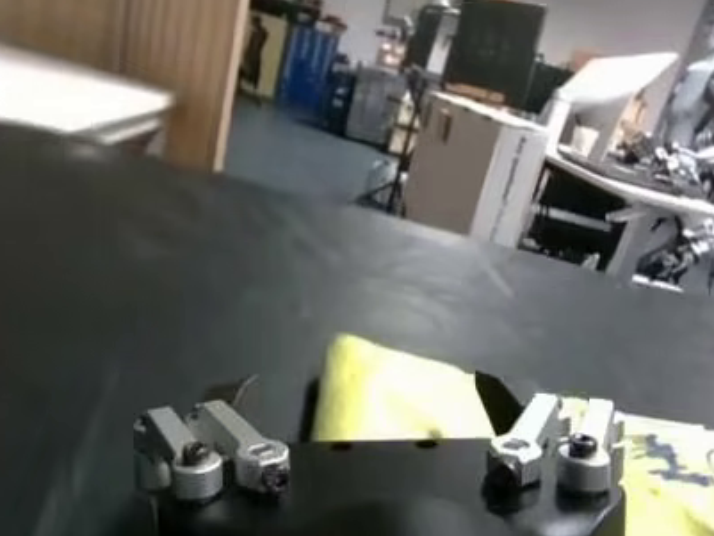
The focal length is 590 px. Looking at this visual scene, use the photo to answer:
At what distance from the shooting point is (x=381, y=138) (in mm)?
6364

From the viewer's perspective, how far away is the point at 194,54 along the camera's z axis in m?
1.10

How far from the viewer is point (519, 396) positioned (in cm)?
21.8

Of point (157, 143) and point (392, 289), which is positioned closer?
point (392, 289)

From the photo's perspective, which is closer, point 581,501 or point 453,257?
point 581,501

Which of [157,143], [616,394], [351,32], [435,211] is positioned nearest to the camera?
[616,394]

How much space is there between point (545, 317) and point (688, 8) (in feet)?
22.86

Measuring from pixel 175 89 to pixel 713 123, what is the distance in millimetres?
2510

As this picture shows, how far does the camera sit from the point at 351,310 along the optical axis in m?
0.38

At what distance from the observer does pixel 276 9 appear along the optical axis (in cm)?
686.0

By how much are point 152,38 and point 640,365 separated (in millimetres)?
1183

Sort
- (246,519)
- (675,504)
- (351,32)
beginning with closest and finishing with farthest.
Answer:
1. (246,519)
2. (675,504)
3. (351,32)

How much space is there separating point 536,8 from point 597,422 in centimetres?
218.5

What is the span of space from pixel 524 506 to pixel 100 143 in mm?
573

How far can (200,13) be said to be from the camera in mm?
1080

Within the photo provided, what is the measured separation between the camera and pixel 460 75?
7.258ft

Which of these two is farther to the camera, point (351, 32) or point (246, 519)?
point (351, 32)

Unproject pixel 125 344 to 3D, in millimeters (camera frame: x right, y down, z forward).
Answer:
(-112, 37, 282)

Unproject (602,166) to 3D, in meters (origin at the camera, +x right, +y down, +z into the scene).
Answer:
(0.696, -0.288, 1.653)

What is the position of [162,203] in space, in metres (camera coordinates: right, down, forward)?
(-0.160, -0.053, 0.477)

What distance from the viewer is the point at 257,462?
15.7cm

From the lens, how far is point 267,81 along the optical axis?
23.475 ft

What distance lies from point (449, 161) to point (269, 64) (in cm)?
616.6
